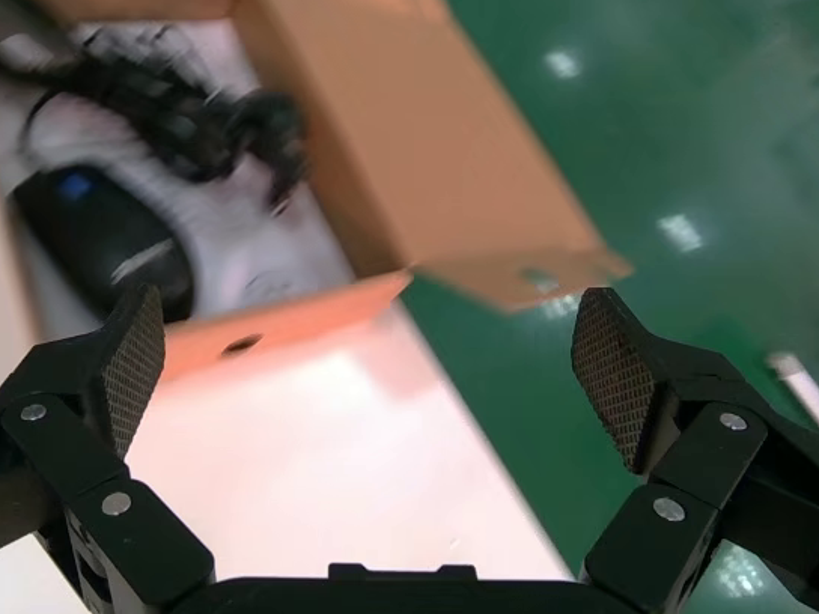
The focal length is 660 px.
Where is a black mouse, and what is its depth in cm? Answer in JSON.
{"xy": [115, 249], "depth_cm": 28.2}
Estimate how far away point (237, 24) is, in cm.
39.7
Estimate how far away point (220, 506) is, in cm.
30.5
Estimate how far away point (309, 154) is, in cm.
37.4
